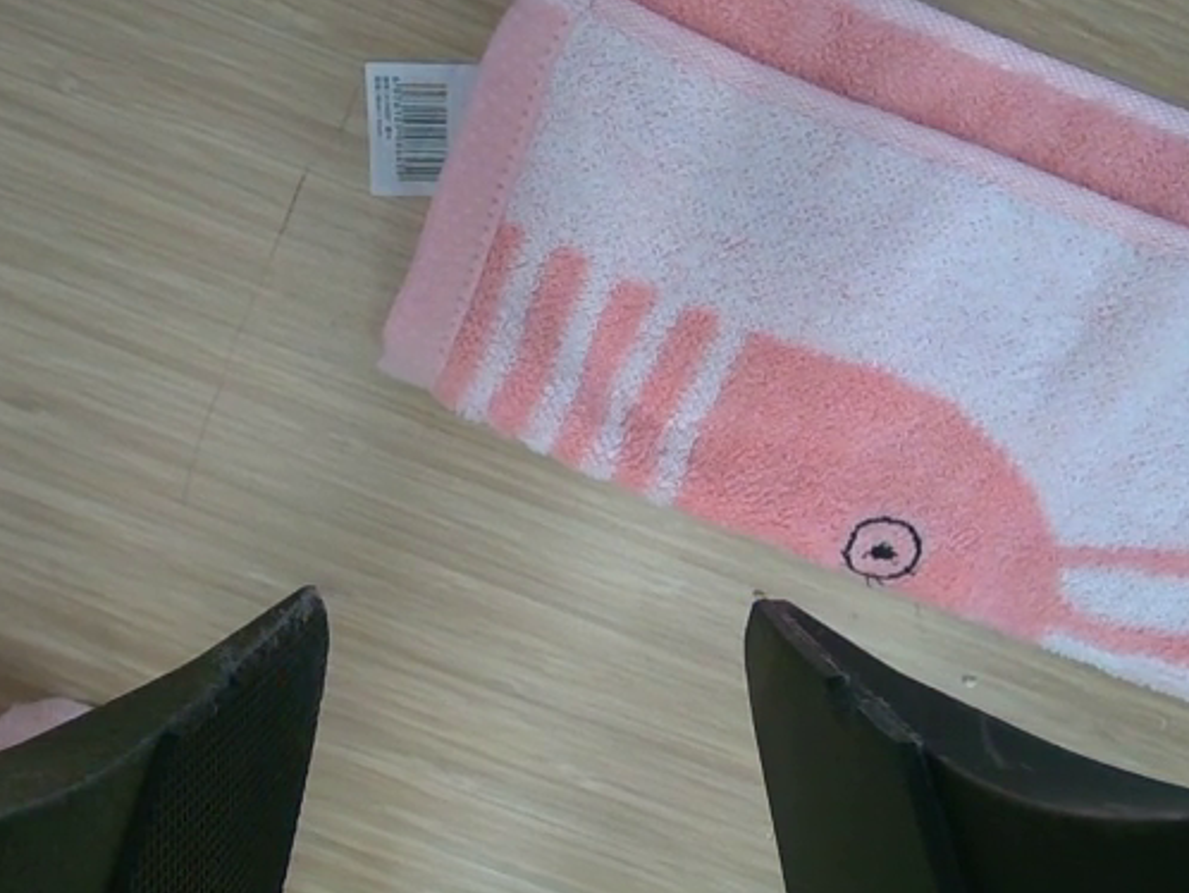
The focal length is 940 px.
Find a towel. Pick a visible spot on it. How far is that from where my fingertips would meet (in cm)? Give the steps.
Where the fingertips would meet: at (544, 617), depth ≈ 14.9 cm
Towel: at (841, 275), depth ≈ 22.7 cm
Ahead = object depth - fingertip depth = 22.7 - 14.9 = 7.8 cm
Right of the fingertips ≈ 7.0 cm
Down from the fingertips ≈ -7.3 cm
Straight-line distance = √(ahead² + right² + down²) = √(7.8² + 7.0² + (-7.3)²) = 12.8 cm
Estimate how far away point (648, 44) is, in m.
0.21
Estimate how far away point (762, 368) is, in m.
0.24
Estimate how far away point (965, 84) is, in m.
0.21
